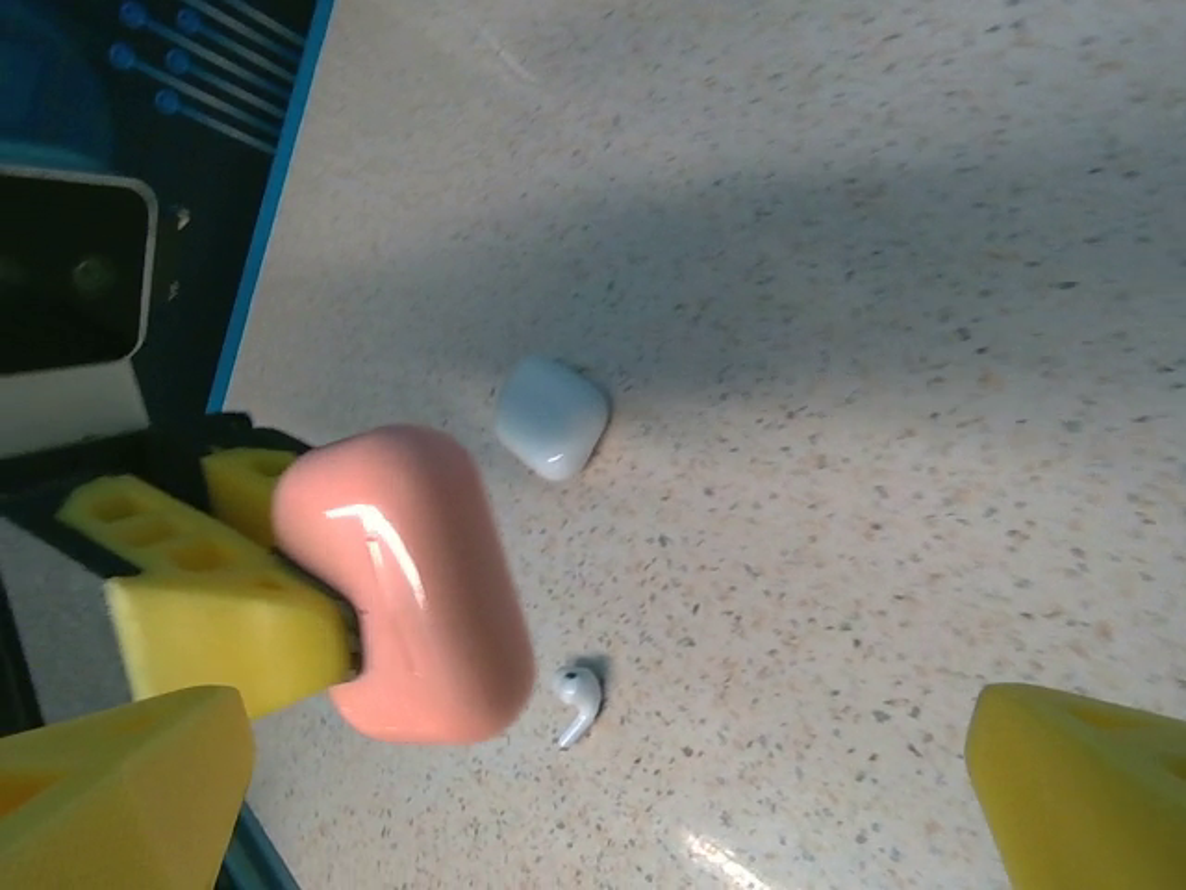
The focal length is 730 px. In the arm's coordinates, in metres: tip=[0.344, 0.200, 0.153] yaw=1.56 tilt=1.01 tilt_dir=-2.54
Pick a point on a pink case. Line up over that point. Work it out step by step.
Pink case: pixel (380, 510)
Going straight down, the gripper lands at: (966, 698)
Offset right in the picture ~ -0.038 m
Offset up in the picture ~ 0.033 m
Picture right, in the arm's axes = (cos(yaw), sin(yaw)) = (cos(1.56), sin(1.56)) = (0.011, 1.000)
Picture up, in the arm's axes = (-sin(yaw), cos(yaw)) = (-1.000, 0.011)
Move = offset right * picture right + offset up * picture up = -0.038 * (0.011, 1.000) + 0.033 * (-1.000, 0.011) = (-0.033, -0.038) m
Goal = tip + move = (0.344, 0.200) + (-0.033, -0.038) = (0.311, 0.162) m
Distance to move = sqrt((-0.033)**2 + (-0.038)**2) = 0.050 m
Lined up before the move (within 0.02 m)? 0.050 >= 0.02, so no
